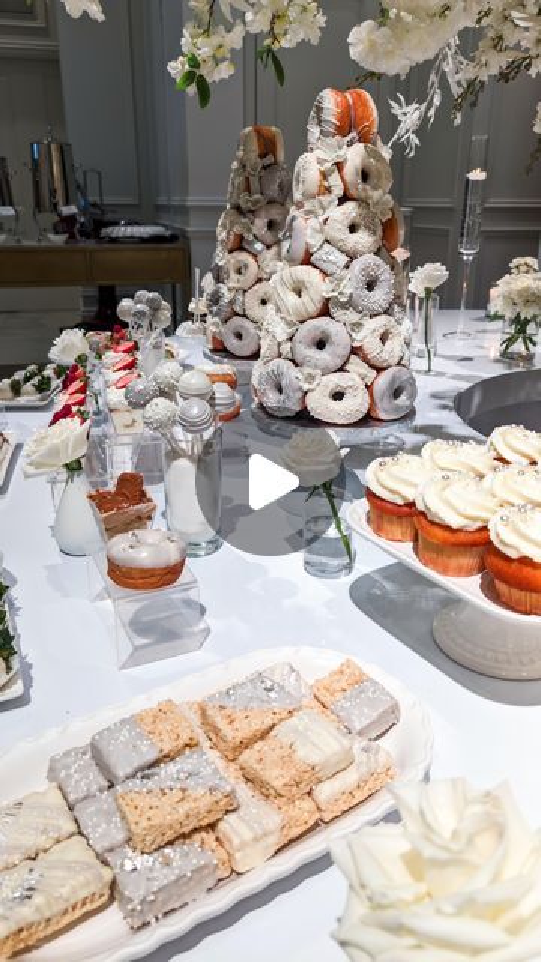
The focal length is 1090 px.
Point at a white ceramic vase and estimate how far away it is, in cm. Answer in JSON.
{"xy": [75, 519], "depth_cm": 100.9}
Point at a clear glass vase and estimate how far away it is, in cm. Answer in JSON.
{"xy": [328, 534], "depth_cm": 100.9}
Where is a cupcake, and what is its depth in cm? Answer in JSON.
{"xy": [454, 523], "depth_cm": 80.9}
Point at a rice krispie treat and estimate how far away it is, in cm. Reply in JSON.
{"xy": [175, 800], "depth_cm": 67.4}
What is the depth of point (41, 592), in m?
0.95
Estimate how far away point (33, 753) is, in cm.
71.9
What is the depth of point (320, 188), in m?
1.02
